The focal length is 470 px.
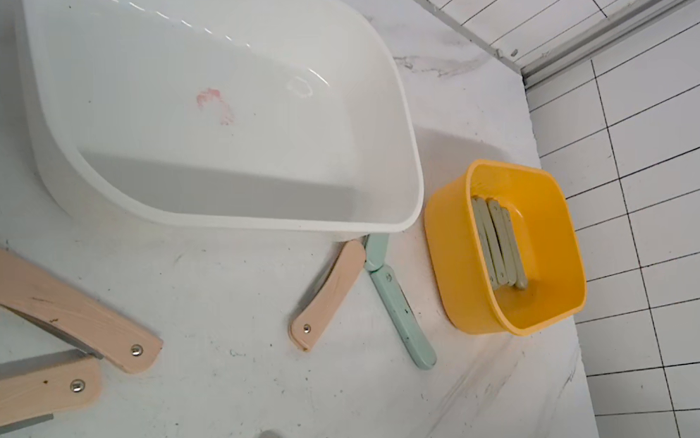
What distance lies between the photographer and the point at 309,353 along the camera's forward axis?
1.102ft

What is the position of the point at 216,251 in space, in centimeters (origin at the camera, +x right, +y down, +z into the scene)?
(-8.1, 2.1, 31.3)

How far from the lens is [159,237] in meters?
0.284

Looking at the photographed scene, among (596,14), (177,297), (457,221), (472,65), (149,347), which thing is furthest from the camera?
(596,14)

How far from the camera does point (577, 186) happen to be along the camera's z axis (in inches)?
30.47

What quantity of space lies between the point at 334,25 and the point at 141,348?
25.6 centimetres

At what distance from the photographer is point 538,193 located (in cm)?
56.7

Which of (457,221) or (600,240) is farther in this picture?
(600,240)

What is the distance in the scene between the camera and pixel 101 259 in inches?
10.49

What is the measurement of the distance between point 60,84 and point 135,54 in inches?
1.96

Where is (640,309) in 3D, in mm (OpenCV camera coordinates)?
(449, 129, 673)

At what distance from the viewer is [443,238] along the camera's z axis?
0.444 meters

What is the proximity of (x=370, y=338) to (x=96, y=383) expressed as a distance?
19.8 cm

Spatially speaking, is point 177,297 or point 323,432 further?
point 323,432

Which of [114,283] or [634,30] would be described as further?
[634,30]

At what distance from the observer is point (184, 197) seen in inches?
12.18

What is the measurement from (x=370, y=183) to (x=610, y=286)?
514 millimetres

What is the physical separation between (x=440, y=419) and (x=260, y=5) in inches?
13.31

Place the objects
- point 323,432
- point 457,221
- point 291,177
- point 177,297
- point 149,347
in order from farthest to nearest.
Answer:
point 457,221 → point 291,177 → point 323,432 → point 177,297 → point 149,347

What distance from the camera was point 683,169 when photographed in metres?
0.655

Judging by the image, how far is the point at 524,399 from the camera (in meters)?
0.514

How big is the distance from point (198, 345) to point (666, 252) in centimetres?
67.5

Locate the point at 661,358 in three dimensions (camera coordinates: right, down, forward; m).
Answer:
(0.468, 0.195, 0.642)
